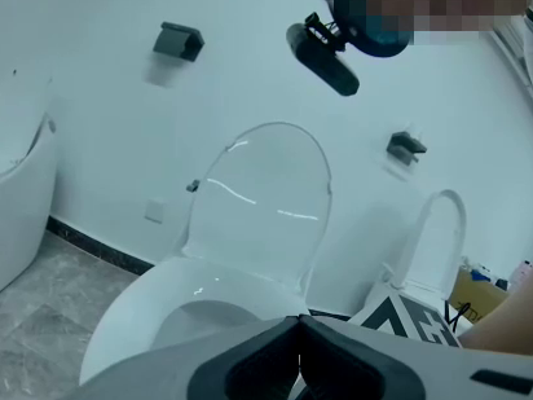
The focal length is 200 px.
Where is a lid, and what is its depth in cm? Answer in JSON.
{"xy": [261, 207], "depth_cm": 50.6}
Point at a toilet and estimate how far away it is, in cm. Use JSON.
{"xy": [241, 262], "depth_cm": 50.0}
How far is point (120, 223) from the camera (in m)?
0.746
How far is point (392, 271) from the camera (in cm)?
85.2
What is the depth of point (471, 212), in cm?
113.4
